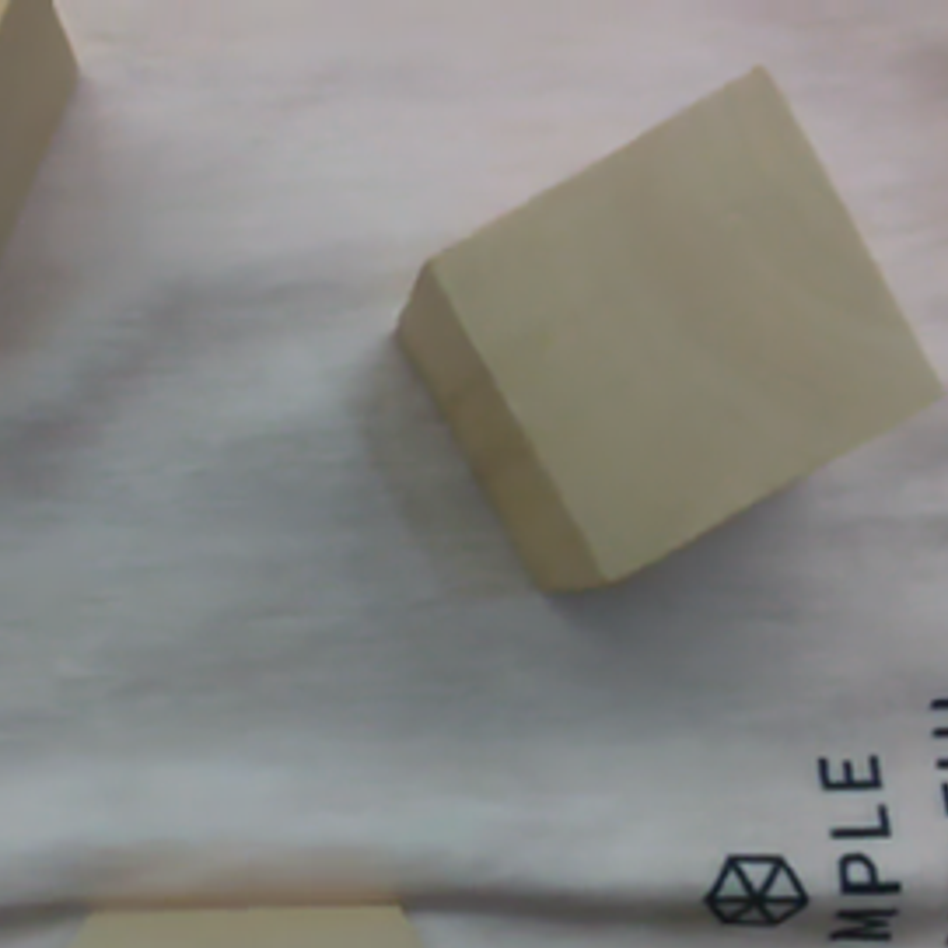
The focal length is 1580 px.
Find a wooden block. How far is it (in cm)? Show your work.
Position in the image: (655, 337)
Opposite edges: (569, 178), (751, 501)
Size in the image = sqrt((751 - 569)^2 + (501 - 178)^2) = 371 px
Physical size ≈ 5.7 cm
Depth = focal length * physical size / size in the image = 1580 * 5.7 / 371 = 24.3 cm
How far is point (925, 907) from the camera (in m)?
0.295
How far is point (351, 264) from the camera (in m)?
0.303
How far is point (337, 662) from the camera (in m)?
0.303
